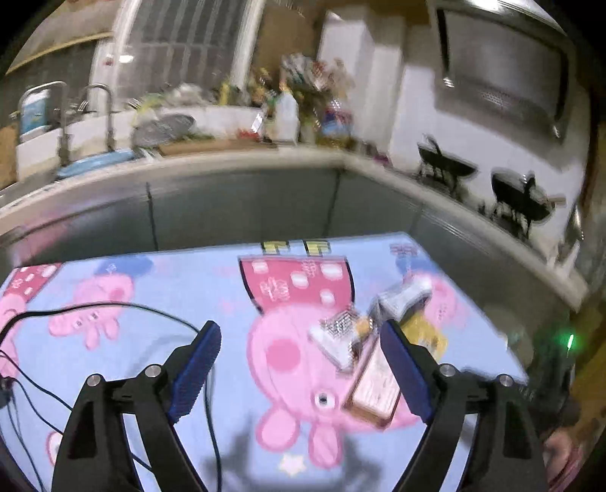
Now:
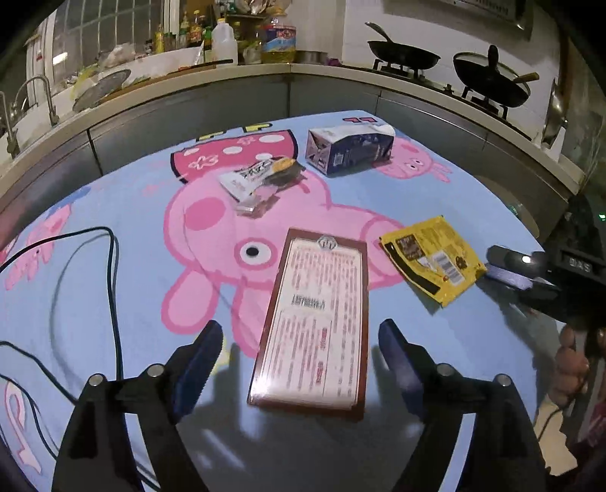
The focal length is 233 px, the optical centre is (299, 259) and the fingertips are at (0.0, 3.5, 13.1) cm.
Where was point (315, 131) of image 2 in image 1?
[384, 302]
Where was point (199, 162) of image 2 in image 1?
[271, 288]
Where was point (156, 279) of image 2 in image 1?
[250, 410]
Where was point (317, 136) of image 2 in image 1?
[384, 308]
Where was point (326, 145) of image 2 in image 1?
[390, 318]
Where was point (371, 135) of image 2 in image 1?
[420, 301]
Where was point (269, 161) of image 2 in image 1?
[348, 316]
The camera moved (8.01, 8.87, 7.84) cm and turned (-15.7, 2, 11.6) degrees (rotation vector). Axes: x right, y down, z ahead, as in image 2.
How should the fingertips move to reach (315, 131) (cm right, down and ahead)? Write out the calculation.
In image 1: (384, 302)
Lens distortion: too large to triangulate
Depth by eye ≈ 24.0 cm
Right of the camera ≈ 1.8 cm
Down from the camera ≈ -14.9 cm
From the fingertips = (right, down, depth) - fingertips = (1.8, -14.9, 24.0) - (0.0, 3.5, 13.1) = (1.8, -18.4, 10.9) cm
Between the fingers? no
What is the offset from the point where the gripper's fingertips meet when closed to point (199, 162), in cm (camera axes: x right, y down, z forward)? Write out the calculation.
In image 1: (271, 288)
Lens distortion: too large to triangulate
Depth by eye ≈ 28.1 cm
Right of the camera ≈ -13.9 cm
Down from the camera ≈ -13.4 cm
From the fingertips = (right, down, depth) - fingertips = (-13.9, -13.4, 28.1) - (0.0, 3.5, 13.1) = (-13.9, -16.9, 15.0) cm
Between the fingers? no
